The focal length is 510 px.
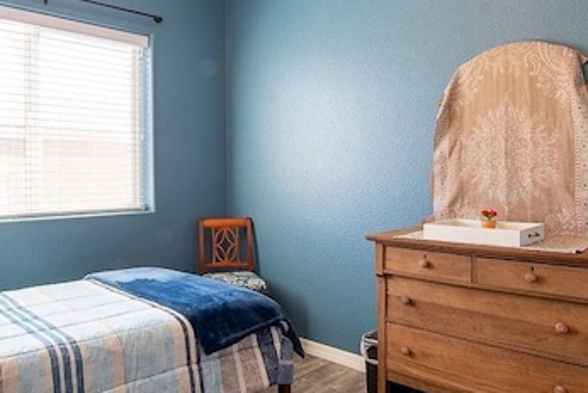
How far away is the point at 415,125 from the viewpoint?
2913mm

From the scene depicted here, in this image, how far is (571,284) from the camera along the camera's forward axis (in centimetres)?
202

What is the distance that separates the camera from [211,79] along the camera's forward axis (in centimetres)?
381

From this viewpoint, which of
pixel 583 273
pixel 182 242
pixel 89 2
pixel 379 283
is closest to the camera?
pixel 583 273

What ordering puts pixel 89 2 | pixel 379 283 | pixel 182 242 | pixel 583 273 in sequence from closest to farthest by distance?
pixel 583 273, pixel 379 283, pixel 89 2, pixel 182 242

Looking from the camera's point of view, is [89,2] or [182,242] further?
[182,242]

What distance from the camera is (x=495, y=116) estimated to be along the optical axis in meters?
2.62

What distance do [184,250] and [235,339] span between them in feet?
5.25

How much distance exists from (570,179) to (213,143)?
235 cm

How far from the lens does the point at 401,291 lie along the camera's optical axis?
8.04 ft

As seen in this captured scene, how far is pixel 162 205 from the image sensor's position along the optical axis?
3507 millimetres

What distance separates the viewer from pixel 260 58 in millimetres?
3652

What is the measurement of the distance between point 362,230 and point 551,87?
1253 millimetres

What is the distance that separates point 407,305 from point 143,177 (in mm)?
2006

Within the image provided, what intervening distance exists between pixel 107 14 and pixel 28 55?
598mm

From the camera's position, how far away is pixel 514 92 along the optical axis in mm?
2553

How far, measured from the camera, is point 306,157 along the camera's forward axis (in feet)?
11.2

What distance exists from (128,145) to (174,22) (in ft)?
3.12

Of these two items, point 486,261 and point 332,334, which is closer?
point 486,261

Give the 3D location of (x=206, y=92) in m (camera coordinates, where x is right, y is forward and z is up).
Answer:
(-0.68, 3.77, 0.79)

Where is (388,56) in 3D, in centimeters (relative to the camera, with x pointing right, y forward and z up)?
(53, 300, 82)

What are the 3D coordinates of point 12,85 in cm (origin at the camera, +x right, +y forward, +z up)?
(-166, 277, 65)

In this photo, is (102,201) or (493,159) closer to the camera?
(493,159)
